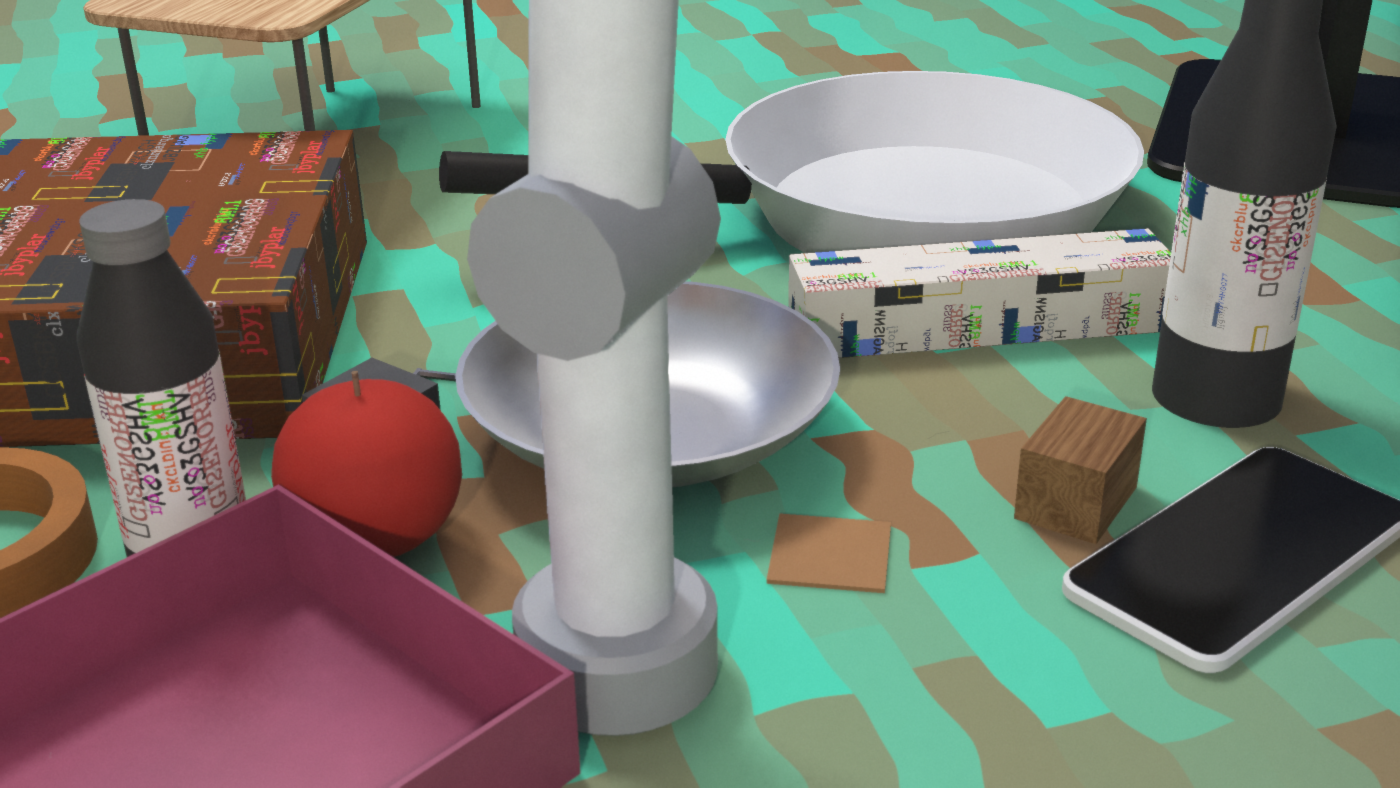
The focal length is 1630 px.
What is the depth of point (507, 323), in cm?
50.6
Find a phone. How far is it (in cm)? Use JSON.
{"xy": [1235, 558], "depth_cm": 64.6}
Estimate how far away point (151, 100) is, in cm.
115.0
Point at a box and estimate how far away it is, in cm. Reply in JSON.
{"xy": [983, 292], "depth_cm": 80.3}
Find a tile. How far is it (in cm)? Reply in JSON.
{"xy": [830, 553], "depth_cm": 66.3}
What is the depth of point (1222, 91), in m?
0.690
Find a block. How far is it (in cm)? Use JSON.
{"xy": [1079, 469], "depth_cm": 65.8}
